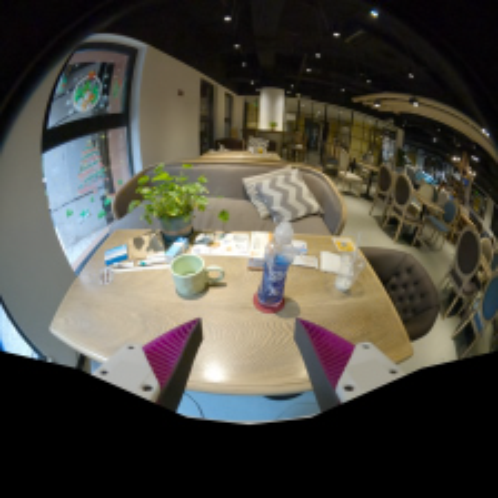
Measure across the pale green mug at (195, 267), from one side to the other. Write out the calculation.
True size ~ 11.4 cm
Edges: (191, 254), (203, 290)
Apparent size = sqrt((203 - 191)**2 + (290 - 254)**2) = 38 px
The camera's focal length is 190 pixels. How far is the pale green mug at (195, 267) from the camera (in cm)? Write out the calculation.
Depth = focal length * true size / apparent size = 190 * 11.4 / 38 = 57.0 cm
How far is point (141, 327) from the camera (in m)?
0.422
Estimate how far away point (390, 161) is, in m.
4.796
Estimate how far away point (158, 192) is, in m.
0.632
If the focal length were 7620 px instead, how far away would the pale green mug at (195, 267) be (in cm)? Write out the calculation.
Depth = focal length * true size / apparent size = 7620 * 11.4 / 38 = 2286.0 cm
